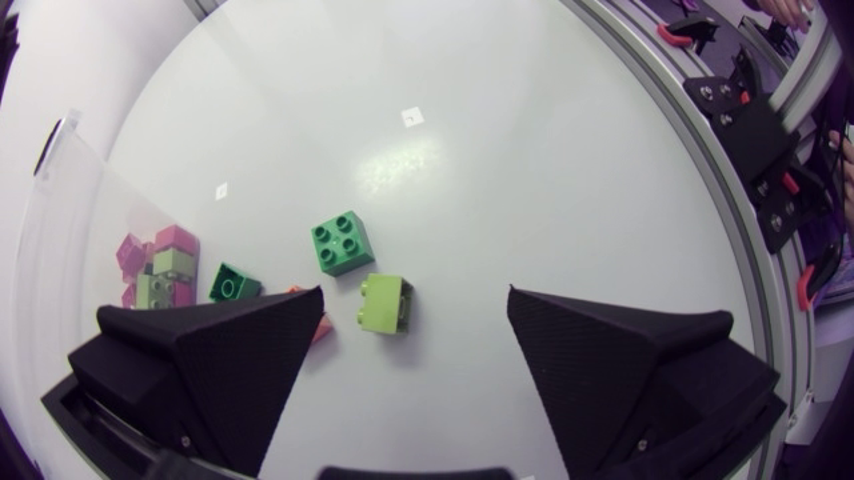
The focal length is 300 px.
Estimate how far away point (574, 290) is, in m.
0.165
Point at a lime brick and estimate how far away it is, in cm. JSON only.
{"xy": [384, 303], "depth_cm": 15.4}
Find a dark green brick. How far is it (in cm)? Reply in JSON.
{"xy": [234, 283], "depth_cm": 19.0}
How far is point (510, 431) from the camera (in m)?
0.140
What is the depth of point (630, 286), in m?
0.156
